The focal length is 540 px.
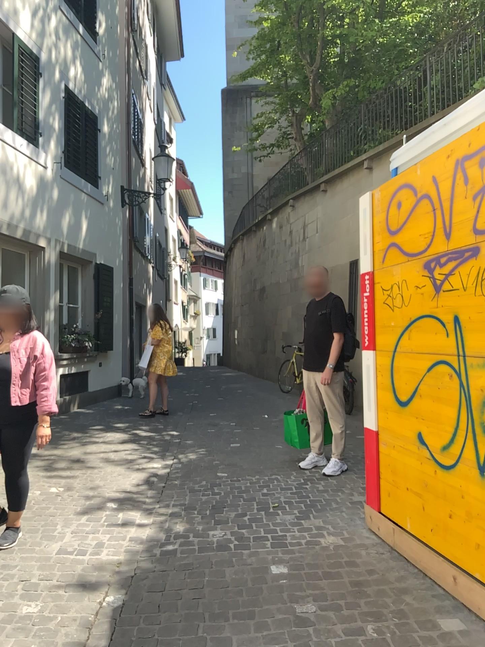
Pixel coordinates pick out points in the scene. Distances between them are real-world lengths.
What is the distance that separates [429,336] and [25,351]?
2326 millimetres

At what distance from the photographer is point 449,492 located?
262cm

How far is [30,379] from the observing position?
326 cm

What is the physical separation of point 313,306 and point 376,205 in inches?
67.3

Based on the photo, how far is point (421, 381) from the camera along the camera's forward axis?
286 centimetres

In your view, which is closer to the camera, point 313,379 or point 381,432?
point 381,432

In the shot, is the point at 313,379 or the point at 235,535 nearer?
the point at 235,535

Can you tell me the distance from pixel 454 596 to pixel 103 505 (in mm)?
2541

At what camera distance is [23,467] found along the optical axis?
3322mm

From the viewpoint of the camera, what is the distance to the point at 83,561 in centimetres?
310

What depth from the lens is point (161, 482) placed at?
182 inches

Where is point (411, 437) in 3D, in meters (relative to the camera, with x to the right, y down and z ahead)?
(0.92, 0.63, 2.95)

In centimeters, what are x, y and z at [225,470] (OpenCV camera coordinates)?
(-17, 136, 496)

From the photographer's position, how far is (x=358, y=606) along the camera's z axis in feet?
8.27

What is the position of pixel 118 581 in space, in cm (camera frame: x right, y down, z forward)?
(-66, 137, 285)

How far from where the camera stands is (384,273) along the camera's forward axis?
3.28 metres

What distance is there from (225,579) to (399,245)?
2.05 m

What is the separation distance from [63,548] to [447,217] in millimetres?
2867

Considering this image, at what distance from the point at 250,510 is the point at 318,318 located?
1.84m

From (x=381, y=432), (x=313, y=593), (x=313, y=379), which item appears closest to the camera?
(x=313, y=593)

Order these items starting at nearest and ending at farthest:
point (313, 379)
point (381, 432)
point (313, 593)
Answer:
point (313, 593)
point (381, 432)
point (313, 379)

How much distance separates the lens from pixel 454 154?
2.50 m
